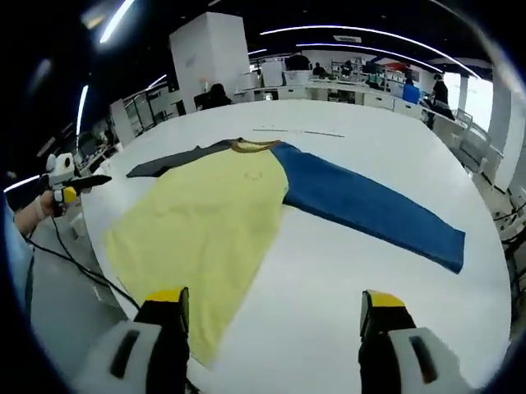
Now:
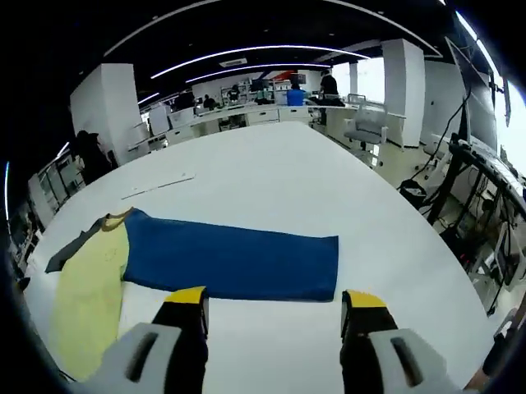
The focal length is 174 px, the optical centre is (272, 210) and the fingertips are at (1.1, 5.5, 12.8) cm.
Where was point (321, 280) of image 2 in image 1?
[454, 257]
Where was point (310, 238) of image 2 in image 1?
[447, 225]
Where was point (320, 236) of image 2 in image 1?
[453, 227]
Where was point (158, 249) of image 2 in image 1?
[325, 185]
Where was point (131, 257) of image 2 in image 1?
[291, 184]
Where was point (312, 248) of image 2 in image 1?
[448, 232]
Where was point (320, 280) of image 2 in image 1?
[454, 257]
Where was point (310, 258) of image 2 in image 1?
[448, 239]
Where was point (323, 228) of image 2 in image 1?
[450, 221]
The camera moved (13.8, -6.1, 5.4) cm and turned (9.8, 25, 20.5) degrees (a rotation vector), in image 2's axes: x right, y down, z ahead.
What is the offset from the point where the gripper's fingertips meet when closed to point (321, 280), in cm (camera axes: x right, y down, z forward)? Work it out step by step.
Match in image 1: (454, 257)
Lens distortion: too large to triangulate
Depth by eye ≈ 17.6 cm
Right of the camera ≈ 5.4 cm
Down from the camera ≈ 7.7 cm
Offset = (right, down, depth) − fingertips = (5.4, 7.7, 17.6) − (1.1, 5.5, 12.8) = (4.3, 2.2, 4.8) cm
If I closed now, would that point be between the fingertips? no
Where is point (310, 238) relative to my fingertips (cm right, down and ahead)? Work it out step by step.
Match in image 1: (447, 225)
Lens distortion: too large to triangulate
Depth by eye ≈ 22.8 cm
Right of the camera = (x − centre x) × depth / focal length = (310 − 272) × 22.8 / 174 = 5.0 cm
Down from the camera = (y − centre y) × depth / focal length = (238 − 210) × 22.8 / 174 = 3.7 cm
Offset = (right, down, depth) − fingertips = (5.0, 3.7, 22.8) − (1.1, 5.5, 12.8) = (3.9, -1.8, 10.0) cm
If I closed now, would that point be between the fingertips? no
